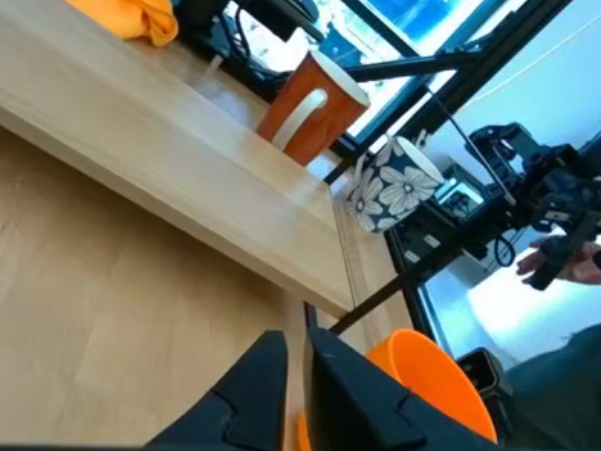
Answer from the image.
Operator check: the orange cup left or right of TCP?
right

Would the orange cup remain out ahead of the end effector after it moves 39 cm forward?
no

